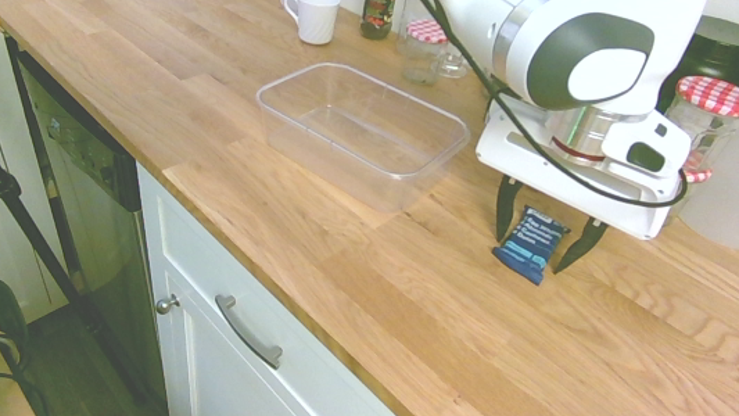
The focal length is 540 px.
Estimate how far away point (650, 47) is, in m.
0.416
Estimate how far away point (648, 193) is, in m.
0.509
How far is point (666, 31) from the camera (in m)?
0.432
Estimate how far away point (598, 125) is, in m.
0.491
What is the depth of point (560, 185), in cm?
56.5
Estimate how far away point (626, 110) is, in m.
0.477
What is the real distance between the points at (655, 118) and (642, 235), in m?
0.113
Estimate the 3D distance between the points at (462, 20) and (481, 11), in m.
0.025
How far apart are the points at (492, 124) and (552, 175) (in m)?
0.081
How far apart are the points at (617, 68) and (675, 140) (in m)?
0.134
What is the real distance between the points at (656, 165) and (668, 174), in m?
0.012
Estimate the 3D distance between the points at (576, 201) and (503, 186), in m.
0.081
